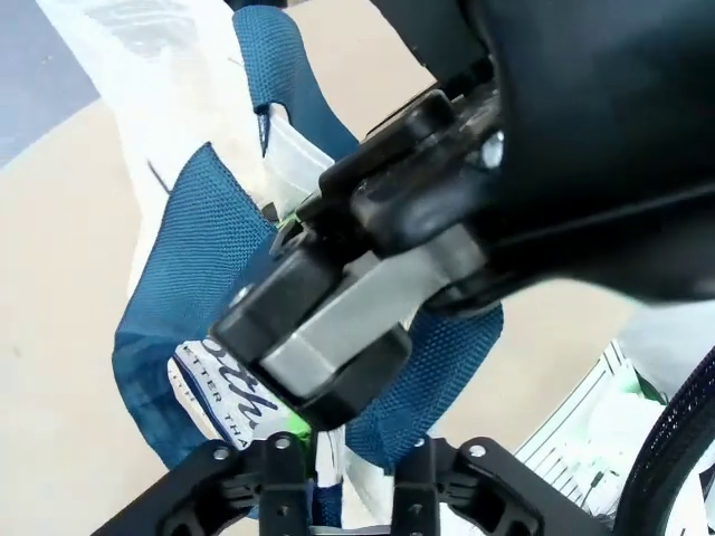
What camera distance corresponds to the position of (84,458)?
30.9 cm

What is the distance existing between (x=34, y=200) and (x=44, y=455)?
0.27 metres

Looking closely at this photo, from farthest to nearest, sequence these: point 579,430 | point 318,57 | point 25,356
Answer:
point 579,430 → point 318,57 → point 25,356

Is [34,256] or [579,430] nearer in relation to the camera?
[34,256]

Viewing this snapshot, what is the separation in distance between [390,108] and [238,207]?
37.4cm

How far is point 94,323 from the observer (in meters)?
0.33

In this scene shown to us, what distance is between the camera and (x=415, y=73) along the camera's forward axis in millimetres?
450

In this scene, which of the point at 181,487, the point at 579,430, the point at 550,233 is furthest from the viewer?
the point at 579,430

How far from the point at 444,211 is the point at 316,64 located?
1.437 feet

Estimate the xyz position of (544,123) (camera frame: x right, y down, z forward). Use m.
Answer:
(0.021, -0.017, 0.039)

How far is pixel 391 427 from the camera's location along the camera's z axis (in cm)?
9.6

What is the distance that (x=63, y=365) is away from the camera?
317 mm

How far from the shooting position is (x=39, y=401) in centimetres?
30.4

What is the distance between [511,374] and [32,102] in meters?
1.75

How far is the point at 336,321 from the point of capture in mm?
64

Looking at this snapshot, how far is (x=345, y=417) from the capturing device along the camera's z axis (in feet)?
0.23

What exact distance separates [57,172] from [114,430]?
27.1 cm

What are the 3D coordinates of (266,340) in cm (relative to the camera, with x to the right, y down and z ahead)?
(-1.4, 1.1, 6.2)

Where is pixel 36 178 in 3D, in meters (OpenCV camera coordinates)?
(-0.343, -0.102, 0.326)

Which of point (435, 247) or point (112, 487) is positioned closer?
point (435, 247)

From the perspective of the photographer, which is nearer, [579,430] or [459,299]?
[459,299]

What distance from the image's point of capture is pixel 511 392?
0.43m

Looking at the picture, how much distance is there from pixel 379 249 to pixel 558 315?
0.47 meters
